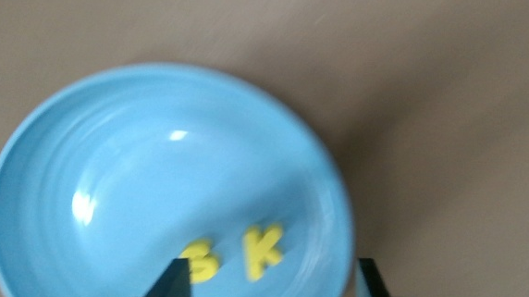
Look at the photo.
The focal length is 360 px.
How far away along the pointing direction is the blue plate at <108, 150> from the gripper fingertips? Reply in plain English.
The approach-axis offset between the TCP and the blue plate at <108, 150> is 4.2 centimetres.

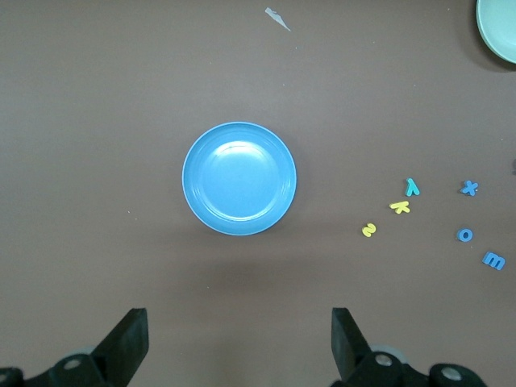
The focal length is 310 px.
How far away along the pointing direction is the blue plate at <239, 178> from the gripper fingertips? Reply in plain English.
The approach-axis offset between the TCP and the blue plate at <239, 178> is 40.1 centimetres.

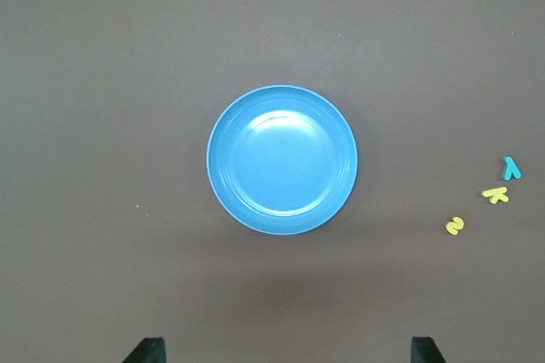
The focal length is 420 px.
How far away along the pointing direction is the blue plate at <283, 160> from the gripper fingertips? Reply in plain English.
The approach-axis offset between the TCP and the blue plate at <283, 160> is 40.6 centimetres.

